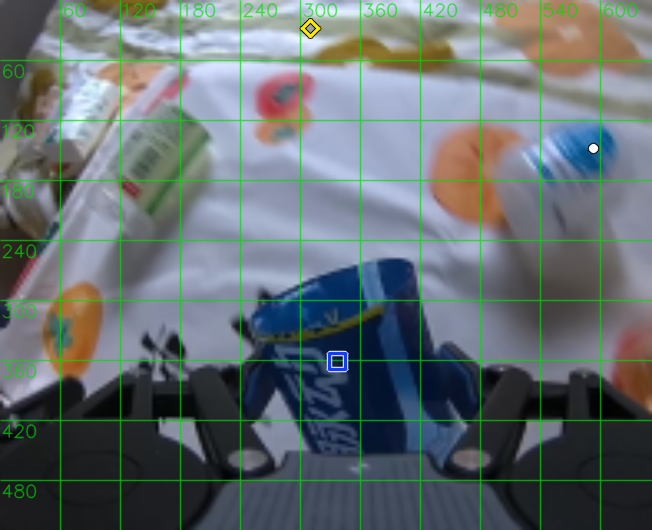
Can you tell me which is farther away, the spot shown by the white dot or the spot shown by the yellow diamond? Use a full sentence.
In this photo, of the spot shown by the white dot and the spot shown by the yellow diamond, the more distant one is the spot shown by the yellow diamond.
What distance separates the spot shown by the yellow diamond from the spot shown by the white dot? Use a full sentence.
As the crow flies, the spot shown by the yellow diamond to the spot shown by the white dot is 674mm.
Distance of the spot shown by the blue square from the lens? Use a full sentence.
The distance from the camera to the spot shown by the blue square comes out to 103mm.
